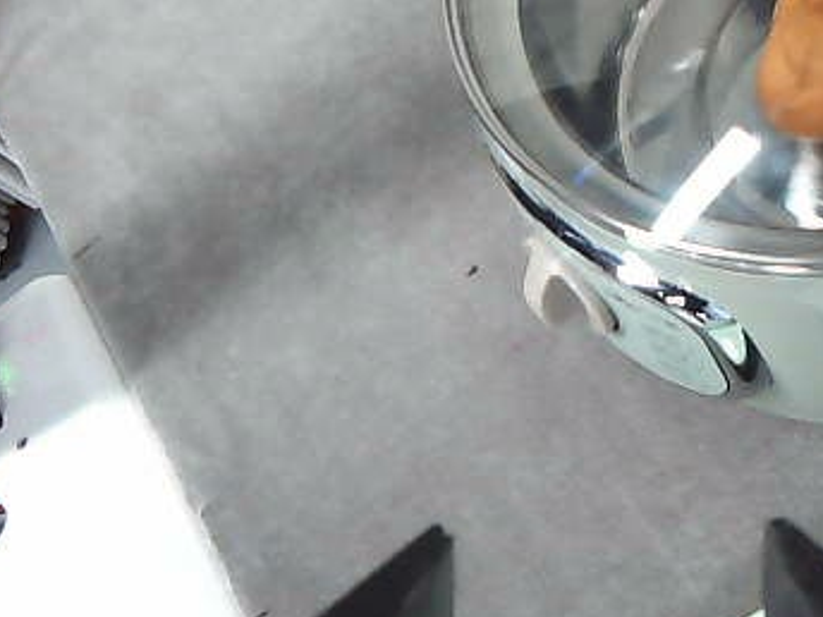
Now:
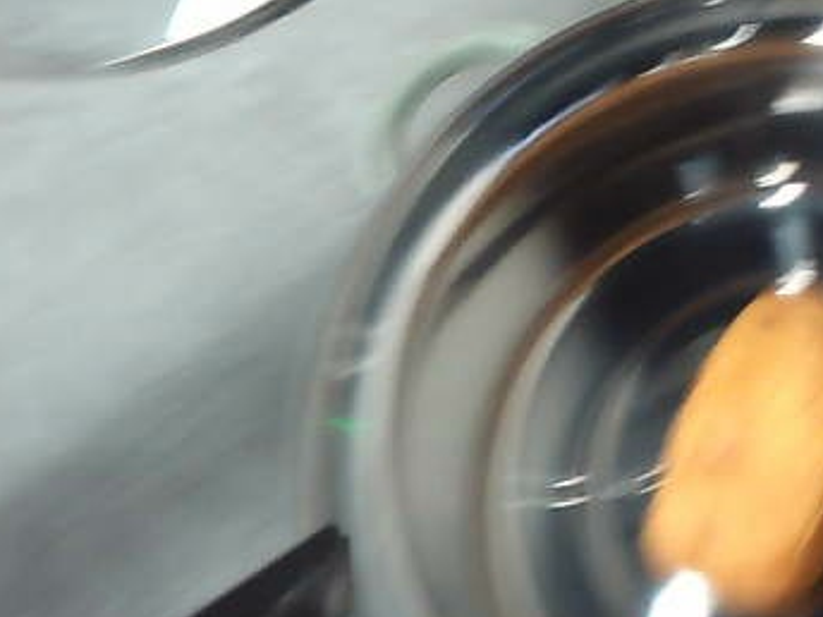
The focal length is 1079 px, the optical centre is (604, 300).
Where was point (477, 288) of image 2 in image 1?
out of view
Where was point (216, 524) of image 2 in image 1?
[366, 200]
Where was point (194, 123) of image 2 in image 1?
out of view
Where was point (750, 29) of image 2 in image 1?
out of view
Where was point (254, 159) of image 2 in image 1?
out of view
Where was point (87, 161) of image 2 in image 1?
out of view
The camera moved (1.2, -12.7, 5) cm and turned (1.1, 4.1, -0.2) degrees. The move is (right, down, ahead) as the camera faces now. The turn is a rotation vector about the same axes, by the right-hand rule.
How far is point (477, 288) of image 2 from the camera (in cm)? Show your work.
Same point in image 1: out of view, so can't triangulate
Depth by eye ≈ 33.7 cm
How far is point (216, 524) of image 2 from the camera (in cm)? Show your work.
Same point in image 1: (366, 200)
Lens distortion: small
With the camera's turn undone = (366, 200) rotated by (-1.1, -4.1, 0.2) degrees = (284, 218)
Disparity in y = 218 - 524 = -306 px
Pixels from centre = 218 - 300 = -82 px
Depth = (focal length · move down - pixels from centre · move ahead) / disparity = (1079 · (-12.7) - (-82) · 5) / (-306) = (-13703.3 - (-410)) / (-306) = -13293.3 / (-306) = 43.4 cm
